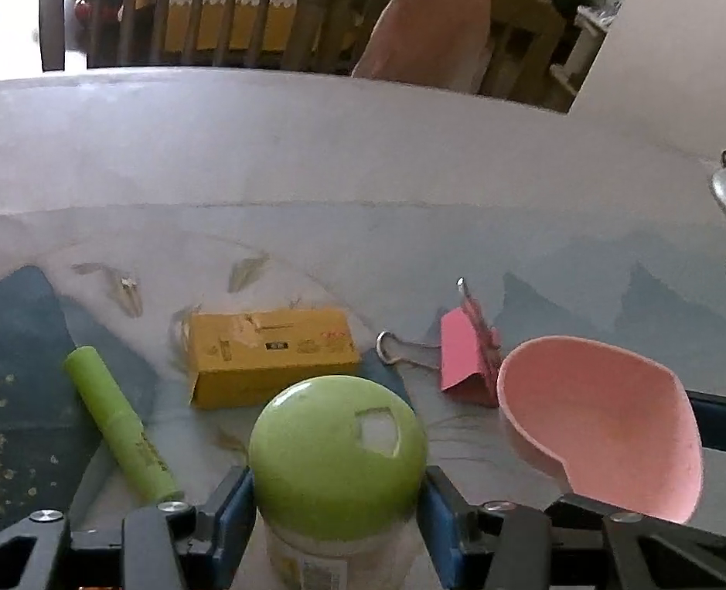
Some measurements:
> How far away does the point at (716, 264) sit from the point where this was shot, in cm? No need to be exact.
about 47 centimeters
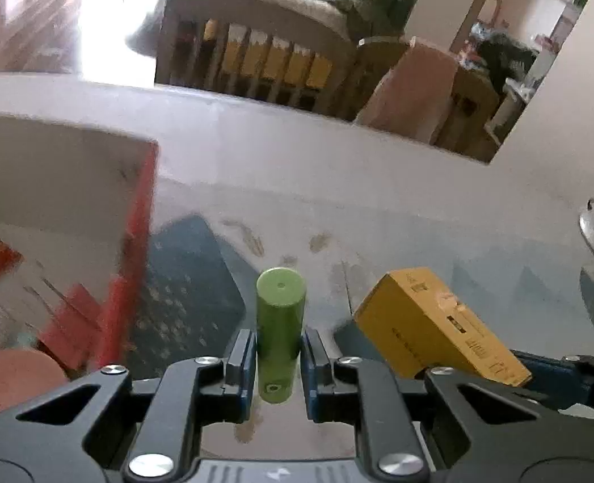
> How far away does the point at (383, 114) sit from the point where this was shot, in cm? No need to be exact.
about 104 centimeters
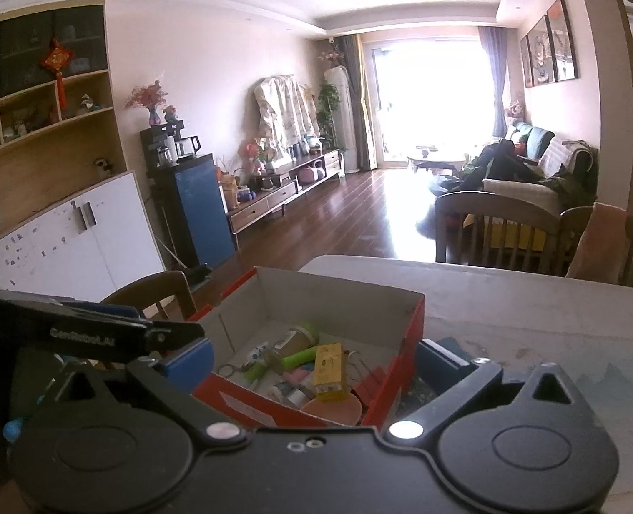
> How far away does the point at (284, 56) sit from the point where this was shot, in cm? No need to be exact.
about 344 centimeters
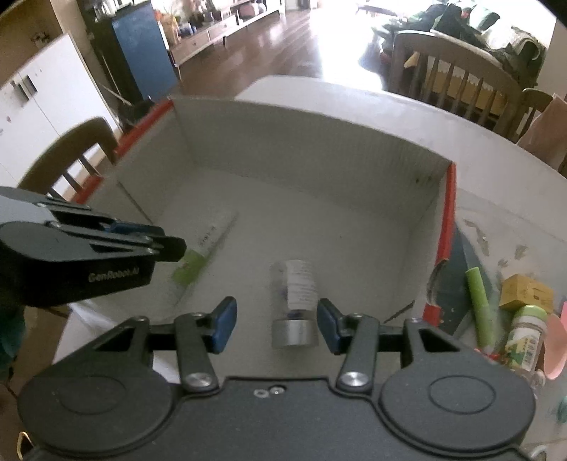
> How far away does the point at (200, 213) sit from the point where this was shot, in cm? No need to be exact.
about 29 centimeters
